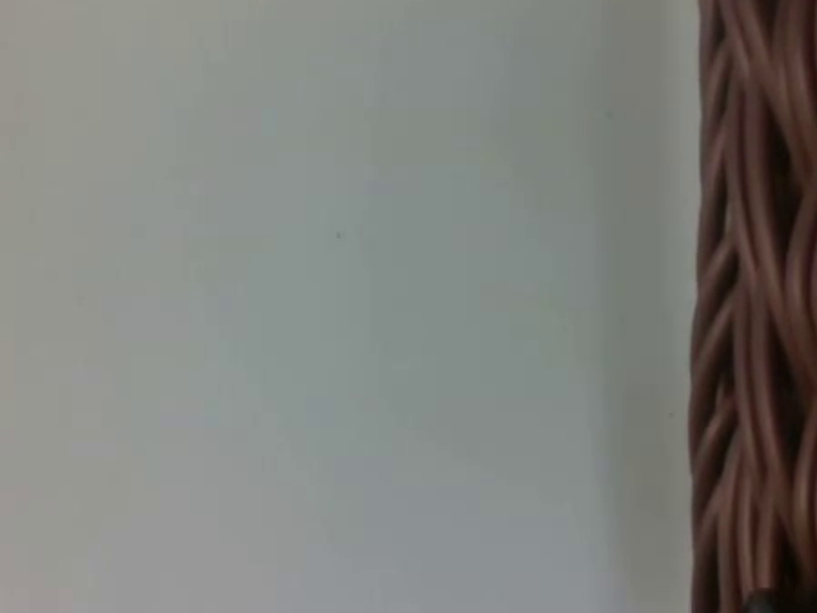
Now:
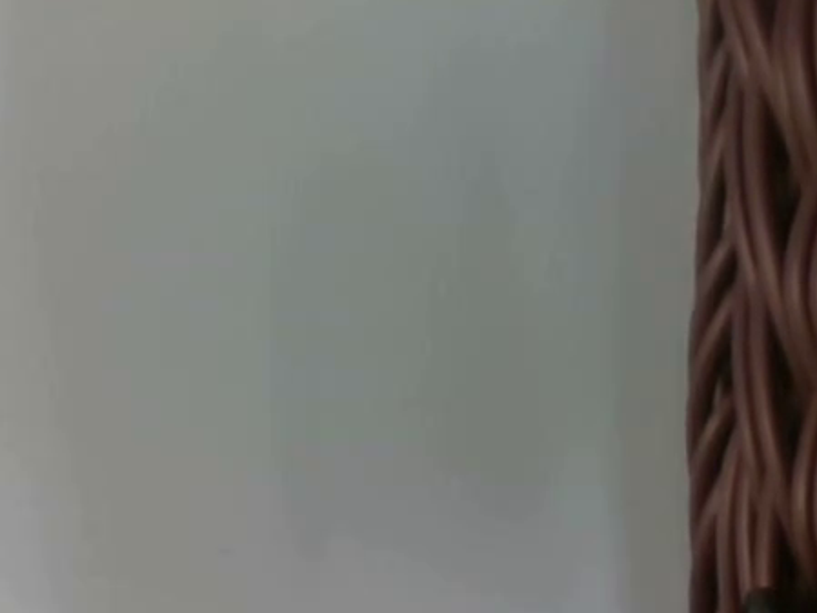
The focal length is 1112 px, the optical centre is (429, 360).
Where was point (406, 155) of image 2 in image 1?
out of view
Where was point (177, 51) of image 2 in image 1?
out of view
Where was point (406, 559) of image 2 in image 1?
[457, 263]
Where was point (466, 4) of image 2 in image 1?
out of view
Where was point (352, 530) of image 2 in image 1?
[419, 239]
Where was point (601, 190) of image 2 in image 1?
[596, 11]
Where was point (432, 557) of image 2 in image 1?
[475, 264]
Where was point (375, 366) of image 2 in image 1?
[435, 127]
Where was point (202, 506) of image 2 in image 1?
[319, 214]
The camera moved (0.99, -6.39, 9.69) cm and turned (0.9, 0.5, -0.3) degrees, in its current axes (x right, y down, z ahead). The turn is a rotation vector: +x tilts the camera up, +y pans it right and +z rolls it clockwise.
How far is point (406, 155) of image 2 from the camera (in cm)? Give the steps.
In image 1: out of view, so can't triangulate
Estimated depth ≈ 23.5 cm
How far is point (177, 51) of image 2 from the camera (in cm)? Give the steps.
In image 1: out of view, so can't triangulate
Estimated depth ≈ 21.8 cm
